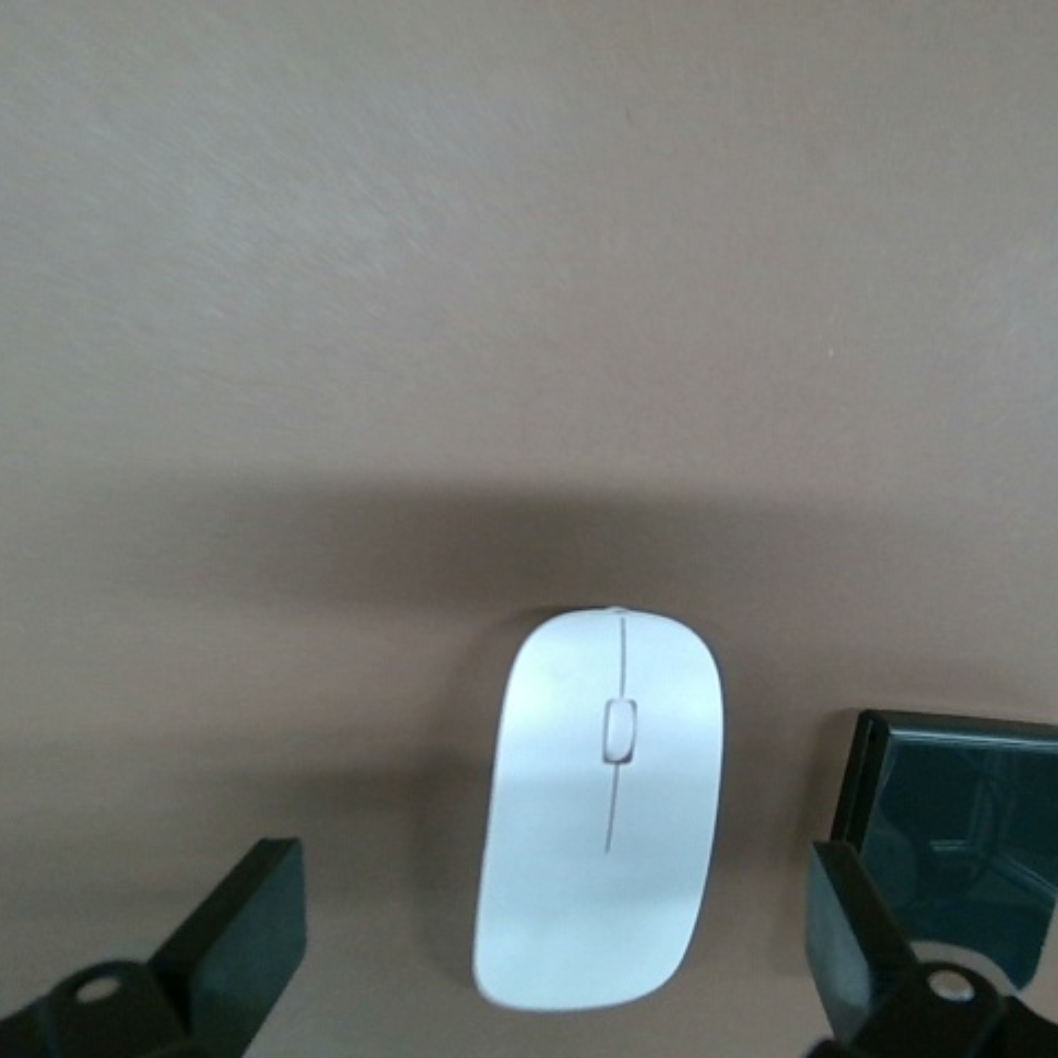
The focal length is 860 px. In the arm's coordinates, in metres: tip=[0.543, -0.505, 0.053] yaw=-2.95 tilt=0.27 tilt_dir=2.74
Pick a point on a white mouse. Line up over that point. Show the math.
White mouse: at (605, 838)
Where the gripper would land: (528, 762)
Gap right in the picture ≈ 0.017 m
Gap up in the picture ≈ -0.022 m
Picture right, in the arm's axes = (cos(yaw), sin(yaw)) = (cos(-2.95), sin(-2.95)) = (-0.982, -0.190)
Picture up, in the arm's axes = (-sin(yaw), cos(yaw)) = (0.190, -0.982)
Move = gap right * picture right + gap up * picture up = 0.017 * (-0.982, -0.190) + (-0.022) * (0.190, -0.982) = (-0.021, 0.018) m
Goal = tip + move = (0.543, -0.505) + (-0.021, 0.018) = (0.522, -0.487) m
Distance to move = sqrt((-0.021)^2 + 0.018^2) = 0.028 m
Lined up to begin with (within 0.02 m)? 0.028 >= 0.02, so no
